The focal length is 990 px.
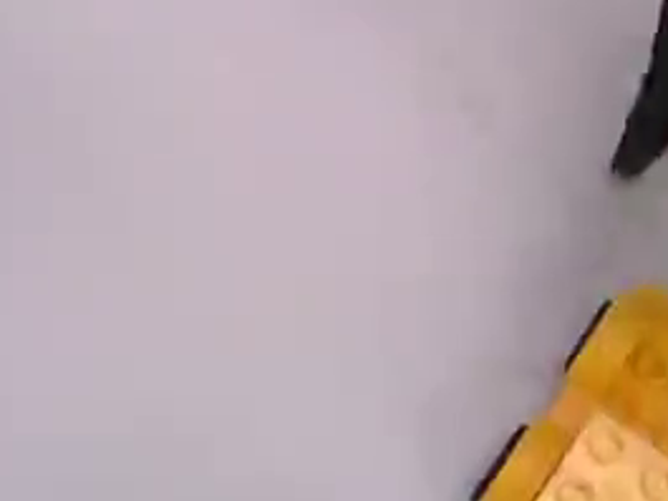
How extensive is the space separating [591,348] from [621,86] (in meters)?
0.112

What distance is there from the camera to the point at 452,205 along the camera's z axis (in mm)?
342

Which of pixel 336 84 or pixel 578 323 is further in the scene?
pixel 336 84

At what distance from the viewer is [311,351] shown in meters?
0.327

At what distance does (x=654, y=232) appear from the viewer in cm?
33.4

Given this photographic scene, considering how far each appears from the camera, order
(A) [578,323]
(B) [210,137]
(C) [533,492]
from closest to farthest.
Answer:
(C) [533,492]
(A) [578,323]
(B) [210,137]

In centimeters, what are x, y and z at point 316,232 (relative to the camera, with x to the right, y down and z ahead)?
(-0.6, -0.7, 34.2)

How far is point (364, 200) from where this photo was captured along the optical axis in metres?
0.345

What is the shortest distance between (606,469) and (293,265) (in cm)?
12.2

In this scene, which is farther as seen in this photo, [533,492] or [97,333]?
[97,333]

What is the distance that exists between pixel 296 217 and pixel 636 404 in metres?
0.127

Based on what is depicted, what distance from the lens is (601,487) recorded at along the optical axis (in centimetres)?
26.9

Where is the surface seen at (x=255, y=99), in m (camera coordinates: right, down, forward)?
(-0.029, -0.056, 0.362)

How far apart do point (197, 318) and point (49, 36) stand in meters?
0.132

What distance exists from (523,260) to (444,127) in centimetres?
5.7

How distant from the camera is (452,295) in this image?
0.331 m

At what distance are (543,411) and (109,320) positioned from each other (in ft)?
0.473

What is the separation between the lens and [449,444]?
31.5cm

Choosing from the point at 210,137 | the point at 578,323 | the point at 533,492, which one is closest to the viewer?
the point at 533,492

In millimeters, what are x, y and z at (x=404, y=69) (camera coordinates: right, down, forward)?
(26, -68, 362)

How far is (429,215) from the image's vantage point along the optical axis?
1.121 ft

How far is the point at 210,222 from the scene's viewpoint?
34.6cm

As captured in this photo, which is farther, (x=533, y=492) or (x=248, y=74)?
(x=248, y=74)
